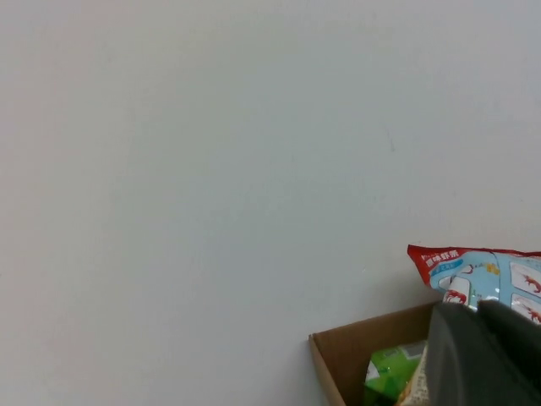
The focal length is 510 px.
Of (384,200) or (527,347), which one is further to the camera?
(384,200)

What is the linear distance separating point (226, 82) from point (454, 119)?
25.6cm

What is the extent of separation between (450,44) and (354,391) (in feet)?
1.358

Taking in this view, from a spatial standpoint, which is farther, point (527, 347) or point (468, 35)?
point (468, 35)

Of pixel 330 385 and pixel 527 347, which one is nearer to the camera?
pixel 527 347

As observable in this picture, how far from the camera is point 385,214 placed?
0.585 meters

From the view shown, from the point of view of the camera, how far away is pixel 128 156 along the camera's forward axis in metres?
0.541

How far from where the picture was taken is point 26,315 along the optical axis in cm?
55.8

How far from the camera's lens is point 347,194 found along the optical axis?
0.574 metres

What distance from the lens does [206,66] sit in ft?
1.749

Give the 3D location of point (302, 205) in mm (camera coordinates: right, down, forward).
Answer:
(39, -5, 569)

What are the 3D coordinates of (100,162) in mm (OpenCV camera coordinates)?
(-176, -50, 539)

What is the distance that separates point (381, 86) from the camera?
0.557 m

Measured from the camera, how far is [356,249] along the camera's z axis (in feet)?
1.923

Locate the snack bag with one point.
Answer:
[491,271]

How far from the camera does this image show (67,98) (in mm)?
524

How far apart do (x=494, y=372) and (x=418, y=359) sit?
524 mm

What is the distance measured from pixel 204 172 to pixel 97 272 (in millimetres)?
161
